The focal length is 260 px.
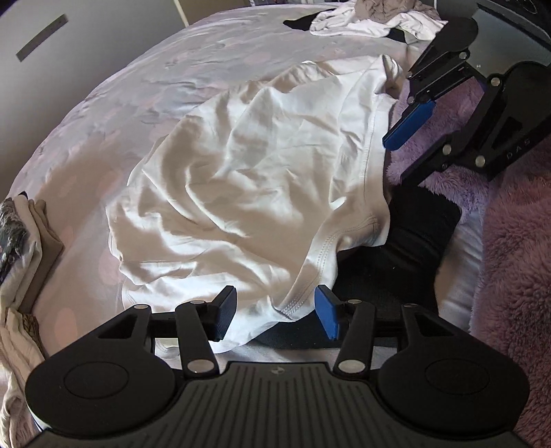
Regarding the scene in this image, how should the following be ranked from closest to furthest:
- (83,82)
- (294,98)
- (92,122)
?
(294,98), (92,122), (83,82)

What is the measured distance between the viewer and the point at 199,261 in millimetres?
255

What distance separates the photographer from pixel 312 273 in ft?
0.589

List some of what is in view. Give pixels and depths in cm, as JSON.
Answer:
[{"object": "pale spotted bedsheet", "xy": [144, 90], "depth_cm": 60.4}]

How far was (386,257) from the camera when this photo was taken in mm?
221

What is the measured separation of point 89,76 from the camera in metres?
1.208

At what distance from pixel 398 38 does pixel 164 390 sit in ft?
2.505

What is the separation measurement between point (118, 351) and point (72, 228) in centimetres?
46.8

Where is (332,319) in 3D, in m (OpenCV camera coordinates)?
(0.024, 0.038, 0.104)

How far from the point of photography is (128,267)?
0.855 ft

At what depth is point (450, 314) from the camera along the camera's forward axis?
0.671 feet

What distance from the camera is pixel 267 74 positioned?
46.6 centimetres

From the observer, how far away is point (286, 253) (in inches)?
9.85

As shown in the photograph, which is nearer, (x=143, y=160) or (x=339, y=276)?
(x=339, y=276)

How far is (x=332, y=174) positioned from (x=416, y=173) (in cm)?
12.9

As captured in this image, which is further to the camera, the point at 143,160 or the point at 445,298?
the point at 143,160

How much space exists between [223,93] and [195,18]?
1893mm

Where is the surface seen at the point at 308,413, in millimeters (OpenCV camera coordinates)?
(7, 38, 44)
